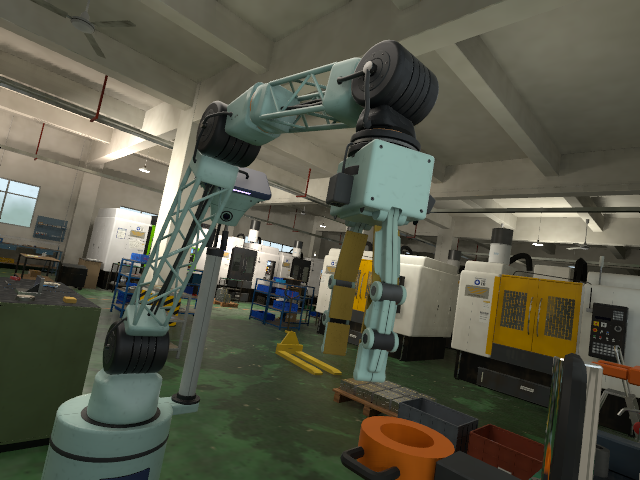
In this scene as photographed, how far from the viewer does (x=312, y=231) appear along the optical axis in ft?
72.662

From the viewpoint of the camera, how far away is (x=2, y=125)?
12.142 meters

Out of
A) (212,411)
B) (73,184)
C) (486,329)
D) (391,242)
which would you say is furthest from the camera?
(73,184)

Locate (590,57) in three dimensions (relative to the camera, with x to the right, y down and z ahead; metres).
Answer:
(3.686, -2.487, 5.050)

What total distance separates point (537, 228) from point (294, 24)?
12.108 meters

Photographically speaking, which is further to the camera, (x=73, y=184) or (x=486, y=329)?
(x=73, y=184)

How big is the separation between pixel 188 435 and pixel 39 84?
893.5 cm

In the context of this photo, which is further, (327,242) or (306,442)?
(327,242)

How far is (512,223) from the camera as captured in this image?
1396.1 cm

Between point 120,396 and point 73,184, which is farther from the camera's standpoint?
point 73,184

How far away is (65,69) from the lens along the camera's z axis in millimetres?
8216

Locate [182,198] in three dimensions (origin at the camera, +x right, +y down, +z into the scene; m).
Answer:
(-2.789, -0.842, 7.518)

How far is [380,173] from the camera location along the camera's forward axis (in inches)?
16.00

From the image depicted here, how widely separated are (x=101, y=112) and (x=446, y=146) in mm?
8474

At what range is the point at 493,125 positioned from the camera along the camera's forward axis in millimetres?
7403

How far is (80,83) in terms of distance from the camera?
883.1cm

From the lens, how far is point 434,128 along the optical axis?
26.189ft

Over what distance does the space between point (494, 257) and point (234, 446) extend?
6.554 metres

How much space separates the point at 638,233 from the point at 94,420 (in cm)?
1508.1

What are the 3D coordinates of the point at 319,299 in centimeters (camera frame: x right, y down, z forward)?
(-1.4, 161.6, 1006.6)

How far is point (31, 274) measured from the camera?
986.7 centimetres

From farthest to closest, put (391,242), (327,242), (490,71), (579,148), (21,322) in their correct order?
(327,242) > (579,148) > (490,71) > (21,322) > (391,242)

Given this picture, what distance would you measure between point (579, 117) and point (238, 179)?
7.524m
